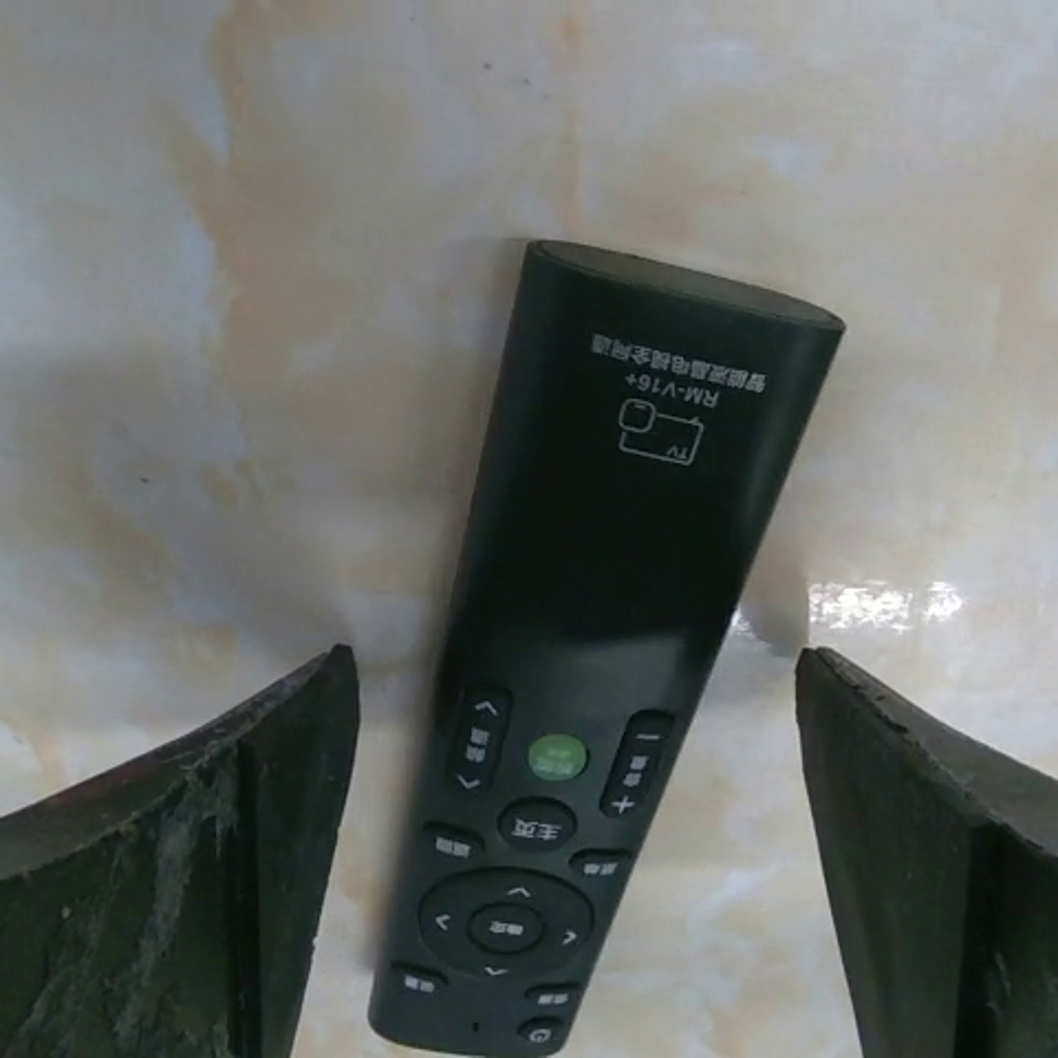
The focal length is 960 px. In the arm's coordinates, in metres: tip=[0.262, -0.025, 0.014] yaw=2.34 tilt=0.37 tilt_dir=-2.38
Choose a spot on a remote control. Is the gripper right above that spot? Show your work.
Remote control: pixel (666, 362)
Spot straight below the gripper: (574, 666)
Error right in the picture ~ 0.011 m
Error up in the picture ~ 0.052 m
Picture right, in the arm's axes = (cos(yaw), sin(yaw)) = (cos(2.34), sin(2.34)) = (-0.696, 0.718)
Picture up, in the arm's axes = (-sin(yaw), cos(yaw)) = (-0.718, -0.696)
Move = error right * picture right + error up * picture up = 0.011 * (-0.696, 0.718) + 0.052 * (-0.718, -0.696) = (-0.045, -0.028) m
Goal = tip + move = (0.262, -0.025) + (-0.045, -0.028) = (0.217, -0.053) m
Distance to move = sqrt((-0.045)**2 + (-0.028)**2) = 0.053 m
Lined up (within 0.02 m)? 0.053 >= 0.02, so no
